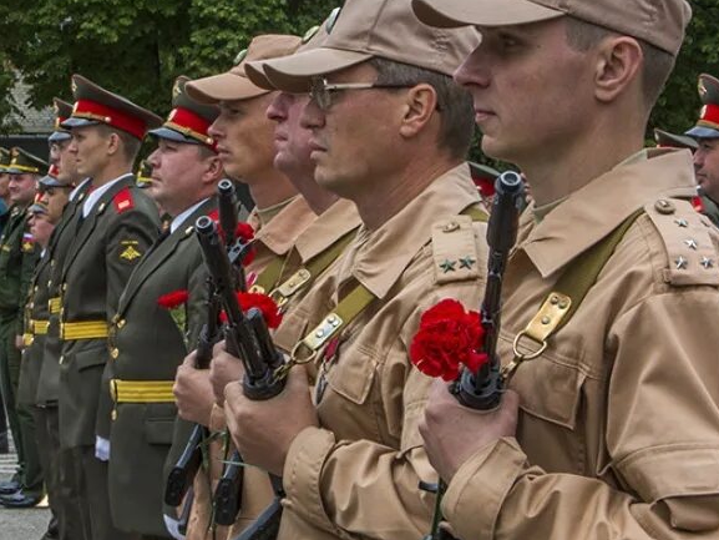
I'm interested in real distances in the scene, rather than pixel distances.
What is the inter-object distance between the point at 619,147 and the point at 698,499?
624 millimetres

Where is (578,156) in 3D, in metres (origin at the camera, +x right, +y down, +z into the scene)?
(0.33, -0.17, 2.92)

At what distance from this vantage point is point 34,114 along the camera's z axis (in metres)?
49.2

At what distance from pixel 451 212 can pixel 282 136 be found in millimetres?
950

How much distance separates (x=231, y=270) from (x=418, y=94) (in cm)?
59

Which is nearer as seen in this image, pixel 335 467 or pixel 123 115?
pixel 335 467

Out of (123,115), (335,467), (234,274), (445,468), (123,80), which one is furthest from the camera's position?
(123,80)

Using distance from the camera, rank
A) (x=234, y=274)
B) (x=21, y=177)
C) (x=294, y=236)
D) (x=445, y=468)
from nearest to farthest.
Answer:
(x=445, y=468)
(x=234, y=274)
(x=294, y=236)
(x=21, y=177)

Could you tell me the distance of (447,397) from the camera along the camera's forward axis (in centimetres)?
271

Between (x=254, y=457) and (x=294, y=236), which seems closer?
(x=254, y=457)

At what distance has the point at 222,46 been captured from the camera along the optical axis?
3455cm

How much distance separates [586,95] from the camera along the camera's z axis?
9.48ft

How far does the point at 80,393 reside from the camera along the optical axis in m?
8.02

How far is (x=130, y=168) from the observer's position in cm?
853

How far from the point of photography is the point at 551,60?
9.46 feet

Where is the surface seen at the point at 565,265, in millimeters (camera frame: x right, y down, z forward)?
(298, -7, 2775)

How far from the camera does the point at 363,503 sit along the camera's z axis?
127 inches

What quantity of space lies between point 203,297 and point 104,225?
2.18 m

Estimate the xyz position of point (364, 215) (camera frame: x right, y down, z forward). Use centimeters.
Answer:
(1, -11, 398)

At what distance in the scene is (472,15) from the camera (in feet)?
9.50

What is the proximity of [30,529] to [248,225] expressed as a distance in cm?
694

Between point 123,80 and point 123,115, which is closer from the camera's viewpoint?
point 123,115

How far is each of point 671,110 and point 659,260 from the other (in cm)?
2929
